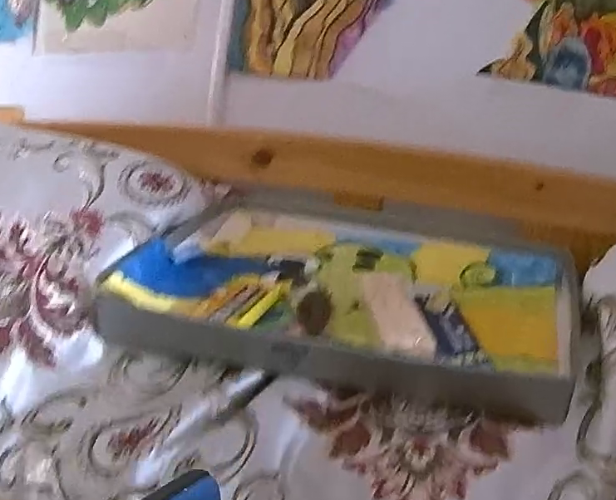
Q: How far apart, point to point, are the wooden bed rail at pixel (415,174) and pixel (600,363)? [m]
Don't guess: give N/A if it isn't shown.
A: about 0.293m
Q: Point to the grey tray, then give the depth in m. Don't guess: give N/A if it isn't shown.
A: (332,365), 0.399m
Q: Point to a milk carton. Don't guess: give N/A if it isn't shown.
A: N/A
